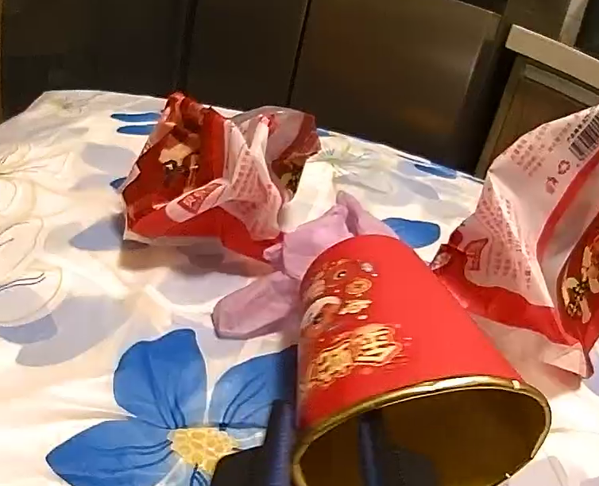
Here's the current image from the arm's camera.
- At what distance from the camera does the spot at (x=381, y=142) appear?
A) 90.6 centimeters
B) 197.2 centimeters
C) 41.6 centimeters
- A
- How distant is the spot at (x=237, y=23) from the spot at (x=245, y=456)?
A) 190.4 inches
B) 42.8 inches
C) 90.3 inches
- B
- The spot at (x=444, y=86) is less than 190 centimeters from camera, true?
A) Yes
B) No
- A
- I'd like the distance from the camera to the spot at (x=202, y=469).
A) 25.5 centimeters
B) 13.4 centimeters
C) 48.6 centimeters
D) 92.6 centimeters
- B
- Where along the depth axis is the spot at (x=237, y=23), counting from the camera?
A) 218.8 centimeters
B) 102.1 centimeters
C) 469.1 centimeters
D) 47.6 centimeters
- B
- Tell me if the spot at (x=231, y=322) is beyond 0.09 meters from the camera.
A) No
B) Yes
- B
